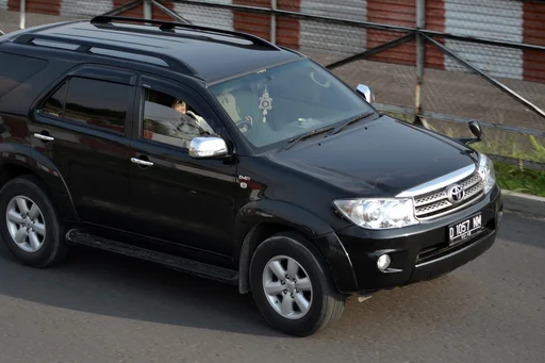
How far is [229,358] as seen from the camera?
7.34 m

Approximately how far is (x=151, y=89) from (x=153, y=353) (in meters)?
1.92

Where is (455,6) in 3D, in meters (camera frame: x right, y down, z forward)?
(1.75, -1.67, 11.20)

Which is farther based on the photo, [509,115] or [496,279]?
[509,115]

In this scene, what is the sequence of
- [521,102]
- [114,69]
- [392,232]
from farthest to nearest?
[521,102] > [114,69] > [392,232]

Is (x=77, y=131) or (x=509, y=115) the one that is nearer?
(x=77, y=131)

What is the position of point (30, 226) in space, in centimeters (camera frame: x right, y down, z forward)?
(-188, 35, 906)

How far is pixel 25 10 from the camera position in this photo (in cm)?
1494

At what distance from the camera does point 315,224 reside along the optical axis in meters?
7.25

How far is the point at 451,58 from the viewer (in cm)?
1129

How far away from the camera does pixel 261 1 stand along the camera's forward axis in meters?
12.9

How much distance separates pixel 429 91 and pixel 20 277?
4.64 meters

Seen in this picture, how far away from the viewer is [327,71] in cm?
901

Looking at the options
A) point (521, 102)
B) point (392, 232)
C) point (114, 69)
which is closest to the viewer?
point (392, 232)

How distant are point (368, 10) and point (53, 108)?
4196mm

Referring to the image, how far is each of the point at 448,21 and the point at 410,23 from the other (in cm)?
47

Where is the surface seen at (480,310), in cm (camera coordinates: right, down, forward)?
(142, 88, 800)

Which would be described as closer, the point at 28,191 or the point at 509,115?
the point at 28,191

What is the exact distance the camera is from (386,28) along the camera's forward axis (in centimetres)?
1169

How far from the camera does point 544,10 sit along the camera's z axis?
10612 millimetres

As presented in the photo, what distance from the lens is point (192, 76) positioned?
813cm

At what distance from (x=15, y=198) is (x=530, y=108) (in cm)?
477

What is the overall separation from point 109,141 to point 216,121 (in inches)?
36.4
